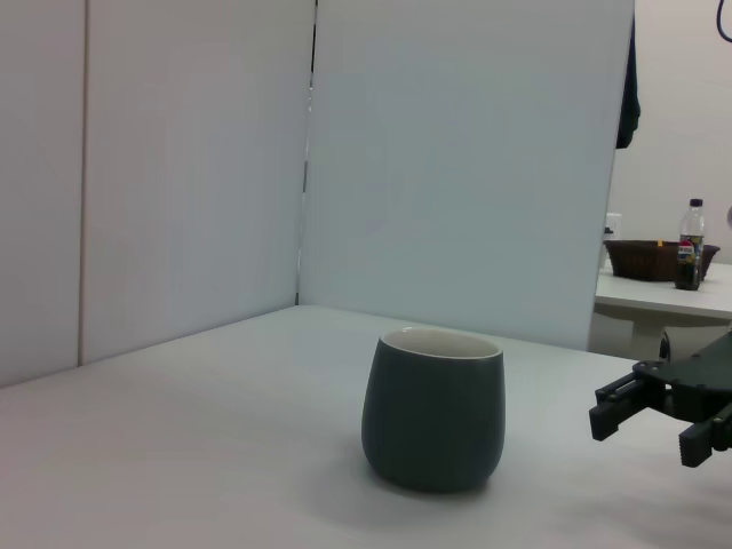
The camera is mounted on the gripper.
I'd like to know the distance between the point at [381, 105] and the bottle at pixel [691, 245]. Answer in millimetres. Straight line: 1322 millimetres.
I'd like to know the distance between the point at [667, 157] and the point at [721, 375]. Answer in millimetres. Straight line: 2478 millimetres.
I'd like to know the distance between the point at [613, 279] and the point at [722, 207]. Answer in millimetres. Straight line: 839 millimetres.
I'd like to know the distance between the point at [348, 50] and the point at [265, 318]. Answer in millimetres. Straight line: 376 millimetres.
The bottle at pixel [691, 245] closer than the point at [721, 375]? No
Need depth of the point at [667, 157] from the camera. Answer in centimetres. It's 263 centimetres away.
